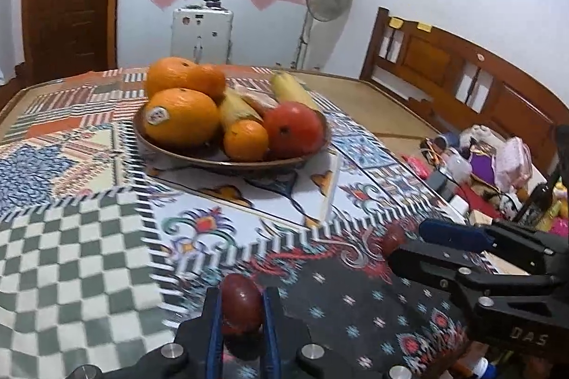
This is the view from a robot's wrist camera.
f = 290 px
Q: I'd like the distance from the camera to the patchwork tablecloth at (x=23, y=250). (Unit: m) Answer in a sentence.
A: Relative to the camera, the patchwork tablecloth at (x=23, y=250) sits at a depth of 0.149 m.
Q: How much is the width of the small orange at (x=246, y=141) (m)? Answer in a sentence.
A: The small orange at (x=246, y=141) measures 0.034 m across.
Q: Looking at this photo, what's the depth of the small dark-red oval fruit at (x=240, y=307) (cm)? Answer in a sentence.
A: The distance between the lens and the small dark-red oval fruit at (x=240, y=307) is 11.4 cm.
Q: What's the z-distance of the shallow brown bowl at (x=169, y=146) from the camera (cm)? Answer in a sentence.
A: The distance from the camera to the shallow brown bowl at (x=169, y=146) is 21.6 cm.
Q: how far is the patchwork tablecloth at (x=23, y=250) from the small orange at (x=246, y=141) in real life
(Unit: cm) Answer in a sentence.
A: The 3D distance between the small orange at (x=246, y=141) and the patchwork tablecloth at (x=23, y=250) comes to 17.7 cm.
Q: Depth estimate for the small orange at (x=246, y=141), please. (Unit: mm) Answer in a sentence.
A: Along the camera's viewing axis, the small orange at (x=246, y=141) is 205 mm out.
